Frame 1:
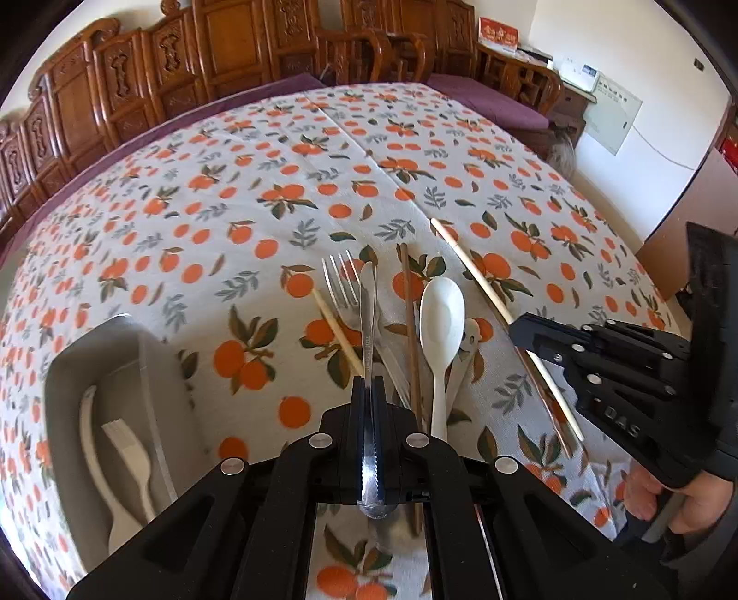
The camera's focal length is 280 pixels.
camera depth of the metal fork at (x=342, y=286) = 20.9 centimeters.
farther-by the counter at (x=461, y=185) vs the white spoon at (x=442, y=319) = 9.7 centimeters.
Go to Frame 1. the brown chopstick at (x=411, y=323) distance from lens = 19.7 centimeters.
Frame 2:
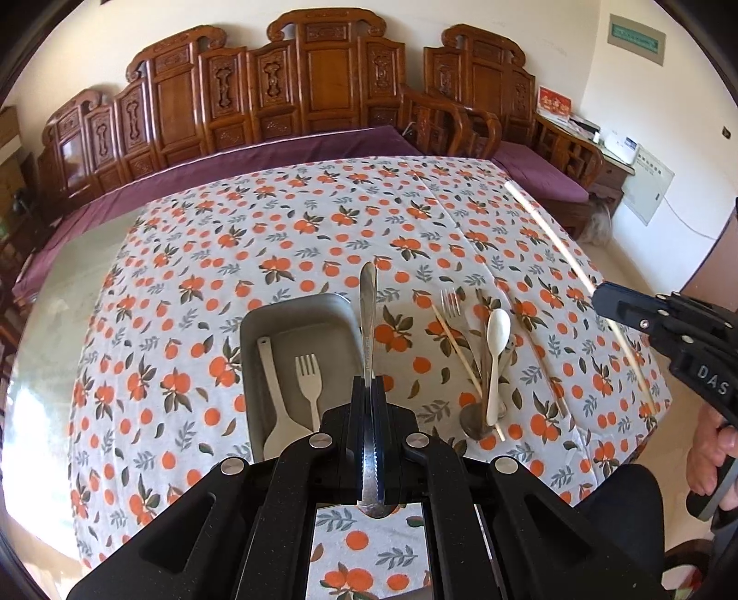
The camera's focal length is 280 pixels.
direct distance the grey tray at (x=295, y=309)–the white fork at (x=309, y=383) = 8.3 centimeters.
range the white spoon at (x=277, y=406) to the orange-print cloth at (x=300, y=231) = 30.0 centimeters.
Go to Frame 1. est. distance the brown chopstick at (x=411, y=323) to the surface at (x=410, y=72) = 82.6 centimeters.
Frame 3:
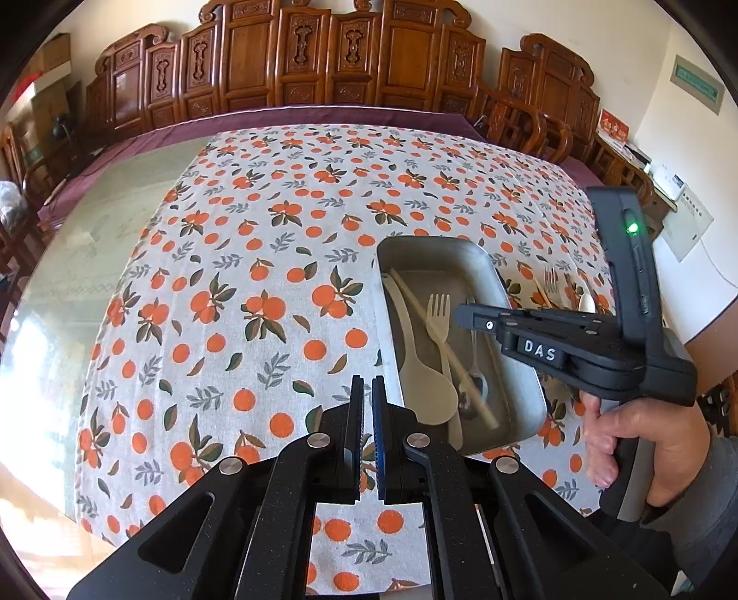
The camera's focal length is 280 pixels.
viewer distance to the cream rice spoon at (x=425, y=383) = 23.5 centimeters.
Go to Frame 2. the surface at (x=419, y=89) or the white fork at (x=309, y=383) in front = The white fork at (x=309, y=383).
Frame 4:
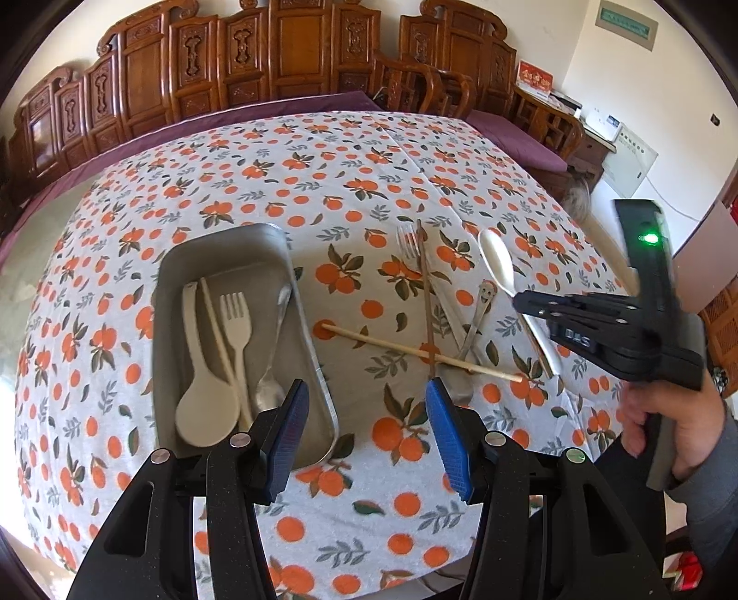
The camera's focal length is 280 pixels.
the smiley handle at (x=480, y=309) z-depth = 28.1 centimeters.
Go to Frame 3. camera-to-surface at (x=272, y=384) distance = 23.6 centimeters.
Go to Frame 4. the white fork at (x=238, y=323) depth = 22.9 centimeters.
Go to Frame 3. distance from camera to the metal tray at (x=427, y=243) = 28.6 centimeters.
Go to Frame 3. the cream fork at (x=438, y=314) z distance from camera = 27.8 centimeters.
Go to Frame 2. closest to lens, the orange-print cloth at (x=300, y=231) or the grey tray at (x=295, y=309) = The grey tray.
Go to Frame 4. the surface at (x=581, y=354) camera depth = 14.2 centimeters.
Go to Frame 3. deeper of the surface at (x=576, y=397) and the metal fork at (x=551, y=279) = The metal fork at (x=551, y=279).
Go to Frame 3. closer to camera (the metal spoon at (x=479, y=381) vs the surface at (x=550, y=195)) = The metal spoon at (x=479, y=381).
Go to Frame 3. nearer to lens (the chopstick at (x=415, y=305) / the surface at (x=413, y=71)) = The chopstick at (x=415, y=305).
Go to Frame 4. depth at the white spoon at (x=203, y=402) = 18.4 centimeters.
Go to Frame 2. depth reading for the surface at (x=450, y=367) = 31.8 centimeters.
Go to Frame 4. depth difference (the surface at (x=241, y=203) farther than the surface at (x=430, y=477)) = 14.2 centimeters.
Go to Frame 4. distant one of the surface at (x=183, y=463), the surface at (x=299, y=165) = The surface at (x=299, y=165).
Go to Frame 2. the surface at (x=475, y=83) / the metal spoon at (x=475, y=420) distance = 153.9 centimeters.
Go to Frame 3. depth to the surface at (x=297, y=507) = 5.3 centimeters.
